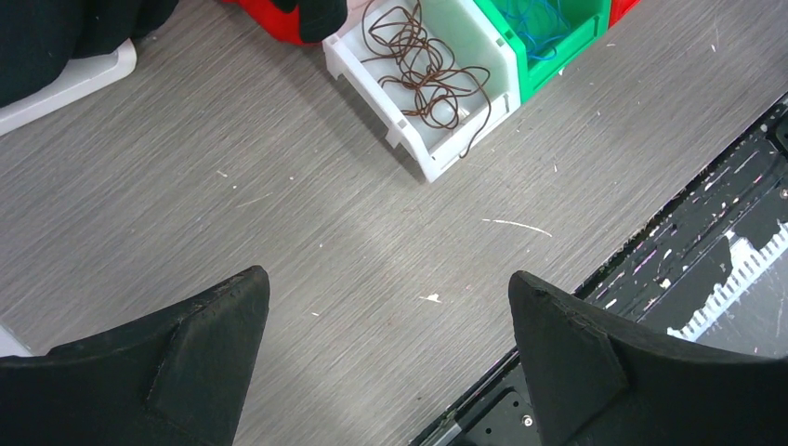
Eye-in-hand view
Fingertips: closer than 70 centimetres to the white bin near column 458, row 23? Reply YES or NO.
=> YES
